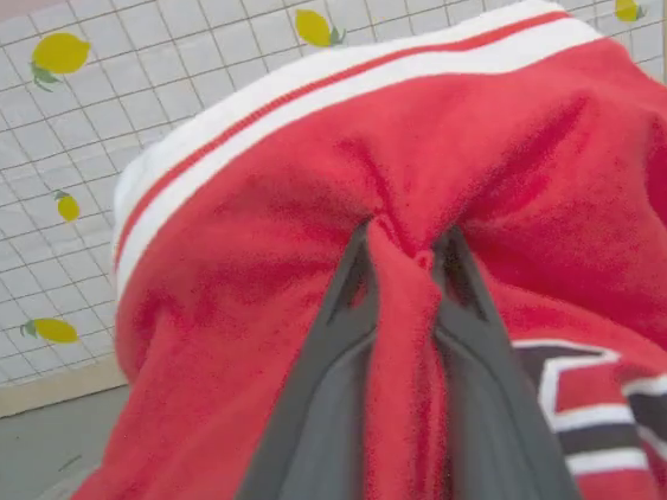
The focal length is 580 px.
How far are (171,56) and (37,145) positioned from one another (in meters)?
0.225

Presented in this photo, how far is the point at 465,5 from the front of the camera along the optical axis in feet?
2.326

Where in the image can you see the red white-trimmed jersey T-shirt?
(455, 167)

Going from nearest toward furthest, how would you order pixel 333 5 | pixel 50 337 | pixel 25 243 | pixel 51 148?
pixel 333 5 → pixel 51 148 → pixel 25 243 → pixel 50 337

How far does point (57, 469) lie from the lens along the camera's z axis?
37.65 inches

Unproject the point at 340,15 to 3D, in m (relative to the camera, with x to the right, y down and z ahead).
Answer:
(0.009, -0.299, 0.712)

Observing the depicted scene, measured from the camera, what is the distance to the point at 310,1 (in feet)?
2.296

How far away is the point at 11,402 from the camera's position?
1.069 m

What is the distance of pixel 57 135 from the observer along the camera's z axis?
785mm

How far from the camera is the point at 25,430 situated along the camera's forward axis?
41.37 inches

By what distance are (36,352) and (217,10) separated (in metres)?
0.654

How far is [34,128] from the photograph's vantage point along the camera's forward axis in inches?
30.58

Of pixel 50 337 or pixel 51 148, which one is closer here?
pixel 51 148

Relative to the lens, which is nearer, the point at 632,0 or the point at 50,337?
the point at 632,0

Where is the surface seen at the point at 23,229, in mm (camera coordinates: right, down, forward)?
(-446, -32, 867)

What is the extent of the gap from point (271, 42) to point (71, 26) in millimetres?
241

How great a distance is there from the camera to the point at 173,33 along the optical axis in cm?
71.5

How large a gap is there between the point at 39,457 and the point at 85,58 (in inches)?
25.76
